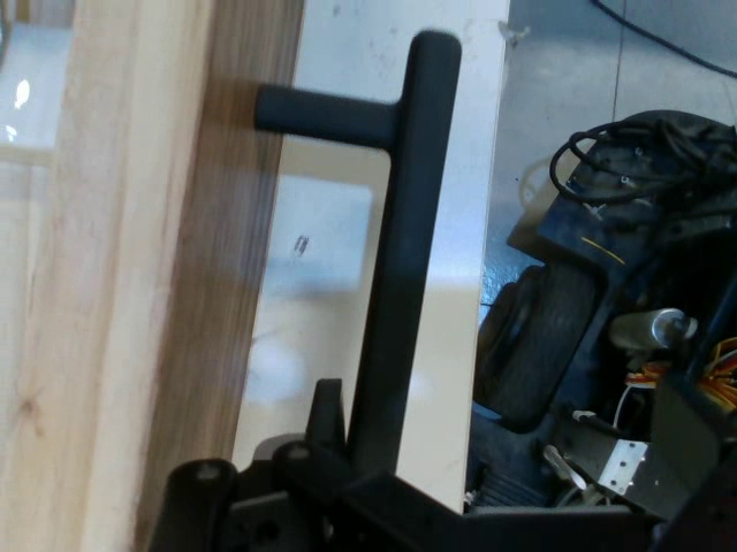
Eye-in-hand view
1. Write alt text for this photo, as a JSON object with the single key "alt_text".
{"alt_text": "A black bar handle on a wood-grain panel, seen from above a dark gripper, with cables and equipment on the right."}
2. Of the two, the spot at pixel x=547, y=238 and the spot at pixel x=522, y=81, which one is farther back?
The spot at pixel x=522, y=81
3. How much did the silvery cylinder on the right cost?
The photo can't tell us that.
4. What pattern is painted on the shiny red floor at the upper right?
The floor there is grey, not red, and no painted pattern can be seen on it.
